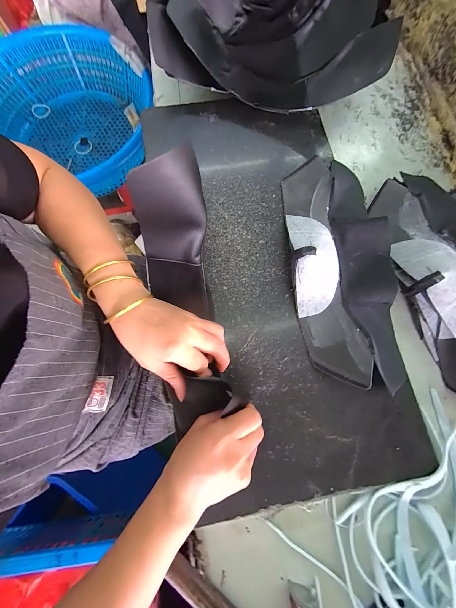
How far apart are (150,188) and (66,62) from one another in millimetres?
977

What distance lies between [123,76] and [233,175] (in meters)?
0.72

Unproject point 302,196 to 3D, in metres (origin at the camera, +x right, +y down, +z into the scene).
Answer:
(0.112, -0.162, 0.326)

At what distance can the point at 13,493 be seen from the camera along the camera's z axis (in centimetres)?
15.5

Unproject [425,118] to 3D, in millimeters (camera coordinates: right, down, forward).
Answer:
(374, -351, 409)

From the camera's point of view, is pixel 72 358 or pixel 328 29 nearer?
pixel 72 358

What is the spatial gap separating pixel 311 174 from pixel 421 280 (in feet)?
0.70

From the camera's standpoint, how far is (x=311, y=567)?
0.818 ft

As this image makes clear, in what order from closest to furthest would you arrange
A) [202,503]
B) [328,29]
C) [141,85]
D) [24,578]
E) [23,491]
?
[23,491] < [202,503] < [328,29] < [24,578] < [141,85]

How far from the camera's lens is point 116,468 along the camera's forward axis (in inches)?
25.27

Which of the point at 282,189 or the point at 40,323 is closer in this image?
the point at 40,323

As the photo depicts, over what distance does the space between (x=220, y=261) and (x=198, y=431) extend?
8.27 inches

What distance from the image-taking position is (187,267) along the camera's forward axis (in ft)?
0.84

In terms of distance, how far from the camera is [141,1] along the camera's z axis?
1.436 feet

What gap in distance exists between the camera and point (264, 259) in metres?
0.31

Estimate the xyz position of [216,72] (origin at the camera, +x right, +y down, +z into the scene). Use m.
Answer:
(-0.019, -0.358, 0.335)

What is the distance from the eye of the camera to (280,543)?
259mm

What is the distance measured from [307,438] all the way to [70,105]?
1.16 meters

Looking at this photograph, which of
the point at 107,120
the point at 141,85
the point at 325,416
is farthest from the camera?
the point at 107,120

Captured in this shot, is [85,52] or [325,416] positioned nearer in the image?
[325,416]

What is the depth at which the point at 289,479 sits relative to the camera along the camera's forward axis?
0.813 ft

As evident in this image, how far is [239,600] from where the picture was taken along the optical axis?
24.4cm

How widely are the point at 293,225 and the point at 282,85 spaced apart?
0.24 m
